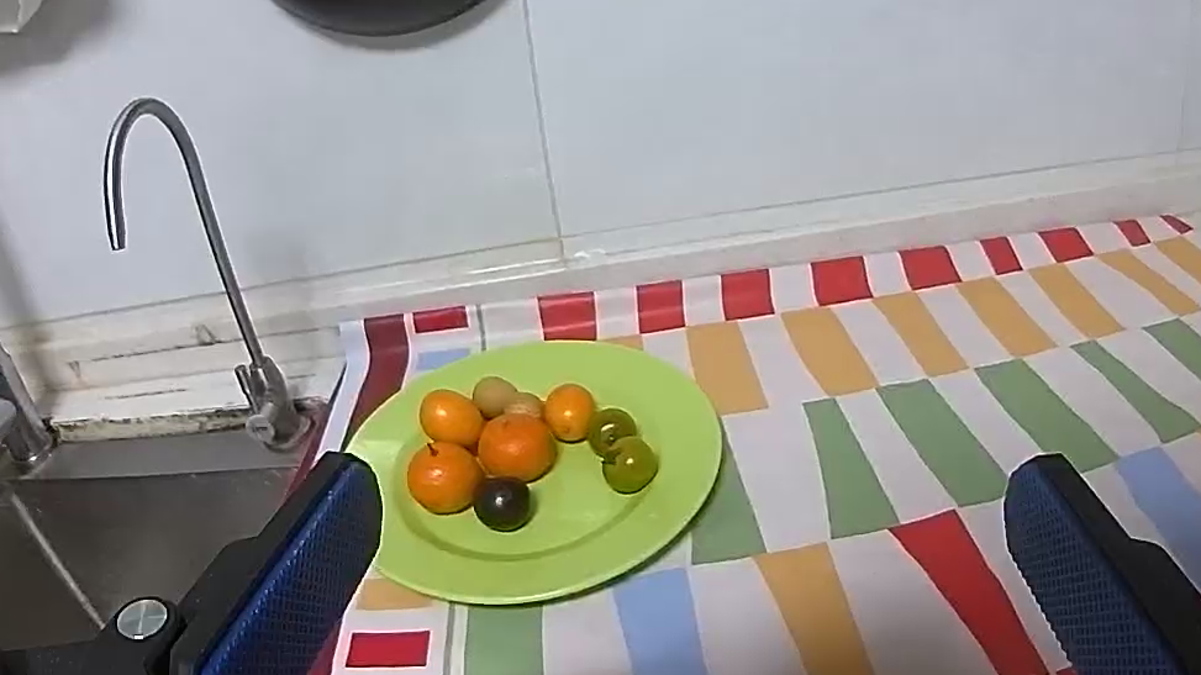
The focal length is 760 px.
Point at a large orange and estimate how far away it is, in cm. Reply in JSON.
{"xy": [519, 449], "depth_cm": 38.8}
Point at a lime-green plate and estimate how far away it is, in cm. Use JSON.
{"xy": [588, 533], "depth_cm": 35.8}
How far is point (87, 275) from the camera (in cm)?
48.8
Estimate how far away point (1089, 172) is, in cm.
61.3
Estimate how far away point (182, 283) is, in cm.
50.9
